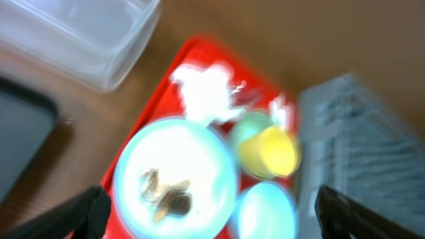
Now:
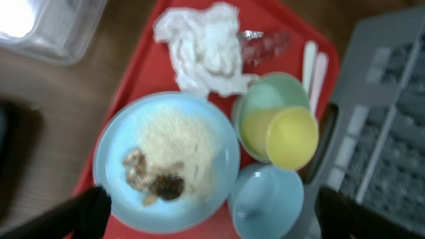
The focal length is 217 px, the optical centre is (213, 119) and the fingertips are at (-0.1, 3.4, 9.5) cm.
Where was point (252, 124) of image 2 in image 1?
[245, 147]
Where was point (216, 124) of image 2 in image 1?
[216, 148]
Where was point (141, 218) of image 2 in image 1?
[152, 234]
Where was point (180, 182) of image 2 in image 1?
[188, 199]
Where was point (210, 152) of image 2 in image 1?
[213, 173]
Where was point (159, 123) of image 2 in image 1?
[171, 143]
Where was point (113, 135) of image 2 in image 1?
[133, 150]
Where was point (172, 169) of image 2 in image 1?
[180, 185]
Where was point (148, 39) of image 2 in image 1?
[166, 81]
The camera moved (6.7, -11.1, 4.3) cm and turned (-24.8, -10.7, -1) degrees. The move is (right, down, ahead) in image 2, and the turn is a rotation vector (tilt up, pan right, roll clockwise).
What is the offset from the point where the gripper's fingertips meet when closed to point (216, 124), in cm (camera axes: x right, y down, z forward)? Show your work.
In image 1: (216, 148)
Lens distortion: small
Corrected for the turn = (216, 148) rotated by (24.8, 10.7, 1) degrees = (259, 52)
Disparity in y = 52 - 124 = -72 px
Pixels from centre = 52 - 119 = -67 px
Depth = (focal length * move down - pixels from centre * move ahead) / disparity = (217 * (-11.1) - (-67) * 4.3) / (-72) = (-2408.7 - (-288.1)) / (-72) = -2120.6 / (-72) = 29.5 cm
Right of the camera = (x - centre x) * depth / focal length = (216 - 213) * 29.5 / 217 = 0.4 cm
Down from the camera = (y - centre y) * depth / focal length = (124 - 119) * 29.5 / 217 = 0.7 cm
Offset = (right, down, depth) - fingertips = (0.4, 0.7, 29.5) - (-0.1, 3.4, 9.5) = (0.5, -2.7, 20.0) cm
Between the fingers? no
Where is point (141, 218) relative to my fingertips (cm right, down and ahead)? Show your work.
In image 1: (152, 234)
Lens distortion: small
Corrected for the turn = (152, 234) rotated by (24.8, 10.7, 1) degrees = (198, 128)
Disparity in y = 128 - 218 = -90 px
Pixels from centre = 128 - 119 = 9 px
Depth = (focal length * move down - pixels from centre * move ahead) / disparity = (217 * (-11.1) - 9 * 4.3) / (-90) = (-2408.7 - 38.7) / (-90) = -2447.4 / (-90) = 27.2 cm
Right of the camera = (x - centre x) * depth / focal length = (141 - 213) * 27.2 / 217 = -9.0 cm
Down from the camera = (y - centre y) * depth / focal length = (218 - 119) * 27.2 / 217 = 12.4 cm
Offset = (right, down, depth) - fingertips = (-9.0, 12.4, 27.2) - (-0.1, 3.4, 9.5) = (-8.9, 9.0, 17.7) cm
Between the fingers? no
